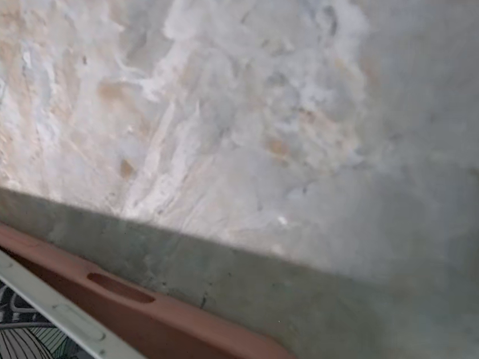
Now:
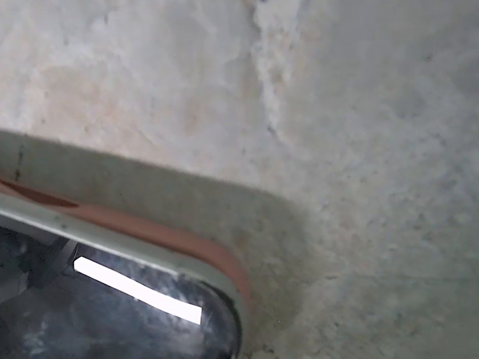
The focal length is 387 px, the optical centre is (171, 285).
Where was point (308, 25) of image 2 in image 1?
out of view
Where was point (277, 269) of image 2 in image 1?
out of view
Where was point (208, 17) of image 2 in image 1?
[430, 193]
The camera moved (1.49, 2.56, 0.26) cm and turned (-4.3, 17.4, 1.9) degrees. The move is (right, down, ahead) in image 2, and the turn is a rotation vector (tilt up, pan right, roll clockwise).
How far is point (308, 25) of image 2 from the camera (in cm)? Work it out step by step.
In image 1: out of view, so can't triangulate
Estimated depth ≈ 6.8 cm
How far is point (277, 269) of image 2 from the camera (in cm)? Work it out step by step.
In image 1: out of view, so can't triangulate
Estimated depth ≈ 8.4 cm
